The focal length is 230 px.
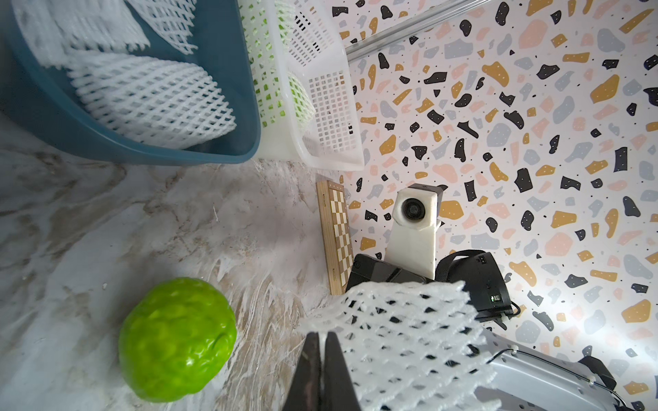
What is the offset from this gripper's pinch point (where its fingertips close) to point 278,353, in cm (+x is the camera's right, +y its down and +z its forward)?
(-6.4, 12.8, 22.1)

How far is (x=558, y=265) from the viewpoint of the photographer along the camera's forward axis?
0.587 metres

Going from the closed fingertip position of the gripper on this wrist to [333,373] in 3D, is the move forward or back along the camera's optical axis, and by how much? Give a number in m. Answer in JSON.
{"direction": "back", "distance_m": 0.025}

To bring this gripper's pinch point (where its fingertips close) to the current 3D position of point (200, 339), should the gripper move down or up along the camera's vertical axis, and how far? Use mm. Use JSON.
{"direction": "down", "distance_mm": 24}

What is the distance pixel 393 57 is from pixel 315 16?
379mm

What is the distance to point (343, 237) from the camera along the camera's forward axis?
553mm

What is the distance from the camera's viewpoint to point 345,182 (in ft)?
2.450

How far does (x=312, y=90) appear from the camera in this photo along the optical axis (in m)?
0.512

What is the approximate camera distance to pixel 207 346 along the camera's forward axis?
149mm

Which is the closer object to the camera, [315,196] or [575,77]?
[315,196]

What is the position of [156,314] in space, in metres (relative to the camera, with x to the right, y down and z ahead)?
(-0.106, 0.059, 0.144)

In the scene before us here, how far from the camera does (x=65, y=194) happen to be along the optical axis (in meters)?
0.144

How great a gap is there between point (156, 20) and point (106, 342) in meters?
0.233

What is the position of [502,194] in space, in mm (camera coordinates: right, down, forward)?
(476, -50, 617)

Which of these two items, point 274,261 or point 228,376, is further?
point 274,261

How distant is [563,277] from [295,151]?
2.481ft

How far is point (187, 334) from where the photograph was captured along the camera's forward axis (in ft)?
0.475

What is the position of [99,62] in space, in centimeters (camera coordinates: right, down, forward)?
(-13.8, -8.6, 14.0)

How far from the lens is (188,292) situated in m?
0.160

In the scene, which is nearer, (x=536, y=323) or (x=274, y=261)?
(x=274, y=261)

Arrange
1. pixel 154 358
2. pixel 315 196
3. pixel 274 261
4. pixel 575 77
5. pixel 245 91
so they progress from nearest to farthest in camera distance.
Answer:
pixel 154 358 < pixel 245 91 < pixel 274 261 < pixel 315 196 < pixel 575 77

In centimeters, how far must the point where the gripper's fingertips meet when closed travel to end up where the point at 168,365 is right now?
10.9

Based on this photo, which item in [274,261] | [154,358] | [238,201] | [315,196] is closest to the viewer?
[154,358]

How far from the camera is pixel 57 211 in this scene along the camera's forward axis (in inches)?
5.49

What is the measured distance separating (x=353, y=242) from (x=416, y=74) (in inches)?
19.68

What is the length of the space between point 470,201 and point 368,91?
16.78 inches

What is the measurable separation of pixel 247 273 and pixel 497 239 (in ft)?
2.167
